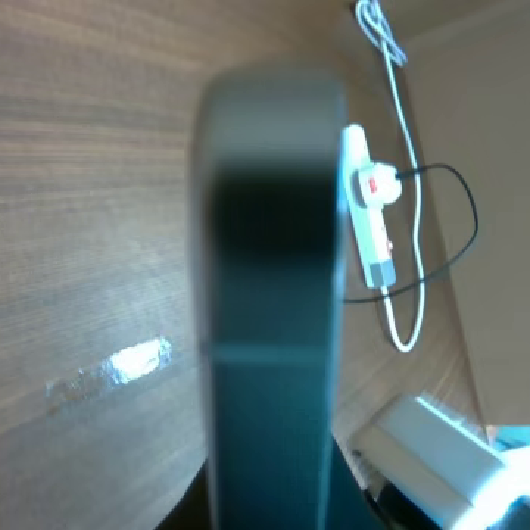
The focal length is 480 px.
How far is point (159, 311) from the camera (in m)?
0.313
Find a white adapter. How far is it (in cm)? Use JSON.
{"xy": [371, 183], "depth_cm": 55.5}
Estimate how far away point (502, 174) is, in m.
0.838
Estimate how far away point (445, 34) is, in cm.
84.5
